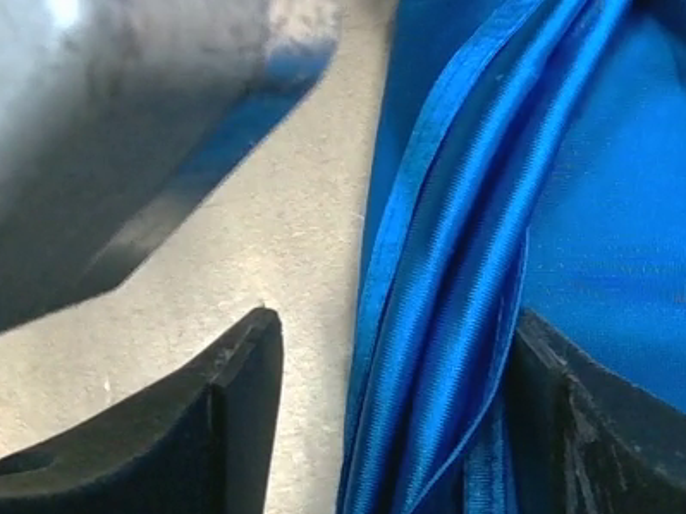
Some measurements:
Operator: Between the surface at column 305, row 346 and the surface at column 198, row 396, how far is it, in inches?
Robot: Somewhere around 3.1 in.
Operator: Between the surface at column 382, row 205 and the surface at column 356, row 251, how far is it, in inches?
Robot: Somewhere around 0.5 in.
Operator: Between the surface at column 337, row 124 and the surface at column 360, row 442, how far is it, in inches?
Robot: Somewhere around 3.3 in.
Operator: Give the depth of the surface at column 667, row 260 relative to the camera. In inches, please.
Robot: Roughly 5.8 in from the viewpoint.
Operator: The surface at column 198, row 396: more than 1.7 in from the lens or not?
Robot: yes
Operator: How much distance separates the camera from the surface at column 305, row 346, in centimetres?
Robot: Maybe 17.6 cm.
